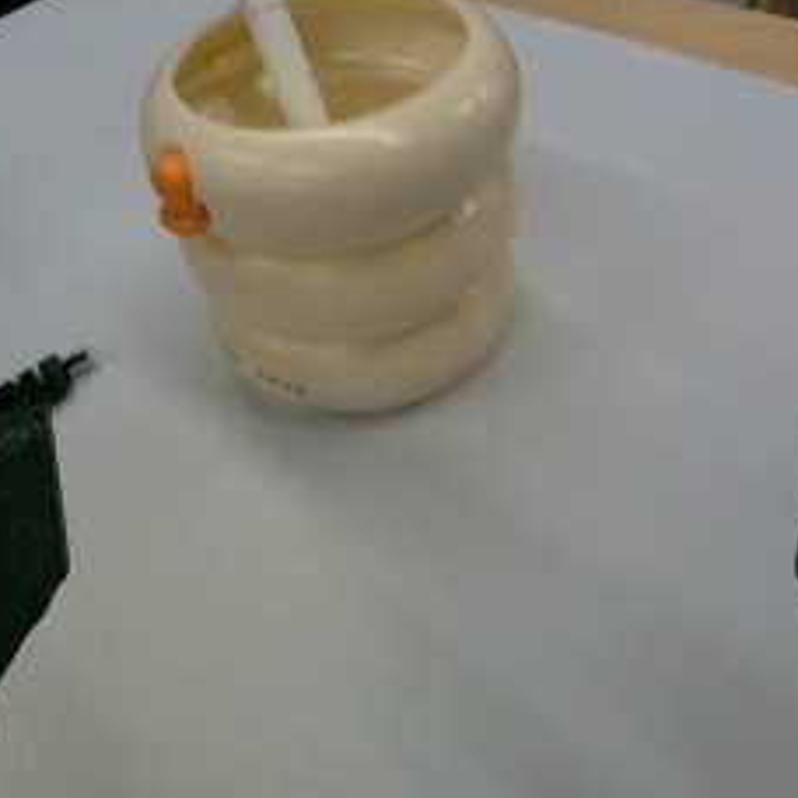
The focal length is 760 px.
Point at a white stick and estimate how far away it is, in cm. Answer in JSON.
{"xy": [260, 12], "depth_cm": 21.1}
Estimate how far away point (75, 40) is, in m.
0.456
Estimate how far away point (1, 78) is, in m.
0.436
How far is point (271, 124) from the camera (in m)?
0.243
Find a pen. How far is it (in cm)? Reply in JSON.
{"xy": [43, 386], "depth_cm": 26.0}
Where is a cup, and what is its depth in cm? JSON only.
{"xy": [341, 222], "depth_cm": 17.8}
